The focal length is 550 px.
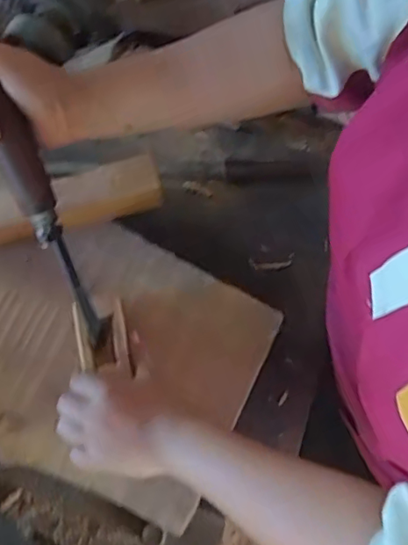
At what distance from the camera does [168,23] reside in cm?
118.7

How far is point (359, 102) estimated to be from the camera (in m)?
0.40

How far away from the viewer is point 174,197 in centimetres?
61.7

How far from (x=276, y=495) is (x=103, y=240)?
0.31m

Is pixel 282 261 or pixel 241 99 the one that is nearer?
pixel 241 99

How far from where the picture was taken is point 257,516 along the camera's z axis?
1.249 feet

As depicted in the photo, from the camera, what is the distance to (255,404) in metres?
0.55

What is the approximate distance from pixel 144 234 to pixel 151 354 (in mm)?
143

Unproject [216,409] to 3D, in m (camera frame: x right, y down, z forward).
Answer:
(0.011, 0.124, 0.502)

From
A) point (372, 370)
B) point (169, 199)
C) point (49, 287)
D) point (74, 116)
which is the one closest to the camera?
point (372, 370)

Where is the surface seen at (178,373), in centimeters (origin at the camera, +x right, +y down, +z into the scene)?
(-2.3, 9.1, 50.0)

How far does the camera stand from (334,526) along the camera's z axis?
1.139ft

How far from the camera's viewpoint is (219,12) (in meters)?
1.22

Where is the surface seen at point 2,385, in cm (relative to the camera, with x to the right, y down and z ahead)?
(-19.4, 10.8, 53.4)

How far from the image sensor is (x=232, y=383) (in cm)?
51.5

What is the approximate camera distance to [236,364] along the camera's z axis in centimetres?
52.0

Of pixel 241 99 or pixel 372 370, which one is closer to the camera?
pixel 372 370

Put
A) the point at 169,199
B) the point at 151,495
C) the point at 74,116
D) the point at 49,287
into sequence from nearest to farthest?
the point at 74,116 < the point at 151,495 < the point at 49,287 < the point at 169,199

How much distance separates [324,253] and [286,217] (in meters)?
0.06

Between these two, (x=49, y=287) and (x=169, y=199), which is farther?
(x=169, y=199)

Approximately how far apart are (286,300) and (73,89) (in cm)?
30.4

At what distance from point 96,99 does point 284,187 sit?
276 millimetres

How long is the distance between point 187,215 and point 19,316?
204 mm
